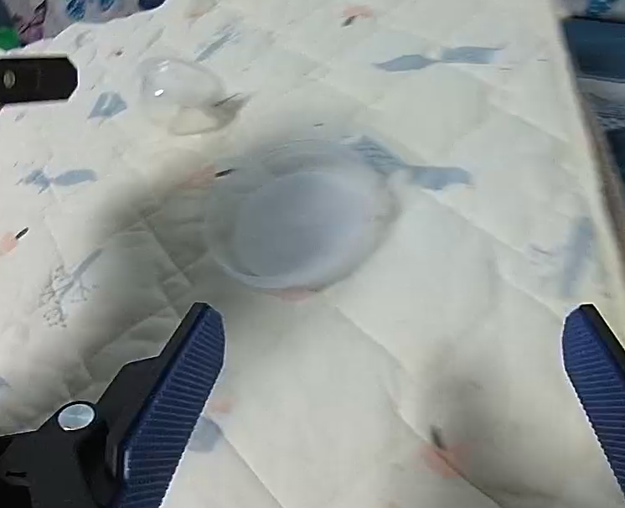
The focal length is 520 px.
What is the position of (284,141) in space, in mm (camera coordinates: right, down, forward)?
(-19, -72, 329)

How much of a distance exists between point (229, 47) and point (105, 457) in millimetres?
415

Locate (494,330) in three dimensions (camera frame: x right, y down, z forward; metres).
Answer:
(0.076, 0.034, 0.210)

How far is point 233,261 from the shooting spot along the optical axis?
278 millimetres

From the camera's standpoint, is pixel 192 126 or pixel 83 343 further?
pixel 192 126

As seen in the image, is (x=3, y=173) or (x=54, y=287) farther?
(x=3, y=173)

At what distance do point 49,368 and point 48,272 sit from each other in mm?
78

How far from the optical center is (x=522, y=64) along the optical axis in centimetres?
30.7

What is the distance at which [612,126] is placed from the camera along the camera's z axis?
2.069ft

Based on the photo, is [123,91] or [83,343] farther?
[123,91]

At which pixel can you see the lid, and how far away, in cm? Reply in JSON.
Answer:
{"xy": [302, 225], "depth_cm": 28.0}

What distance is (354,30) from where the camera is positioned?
0.388 meters

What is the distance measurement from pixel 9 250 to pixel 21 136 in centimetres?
17.4

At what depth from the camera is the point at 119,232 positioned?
32.2 cm

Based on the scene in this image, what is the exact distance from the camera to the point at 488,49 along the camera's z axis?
326 millimetres

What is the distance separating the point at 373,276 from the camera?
0.247 m

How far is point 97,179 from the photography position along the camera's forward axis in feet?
1.201

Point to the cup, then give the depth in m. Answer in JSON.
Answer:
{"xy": [180, 95], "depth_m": 0.337}

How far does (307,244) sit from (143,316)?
3.92 inches
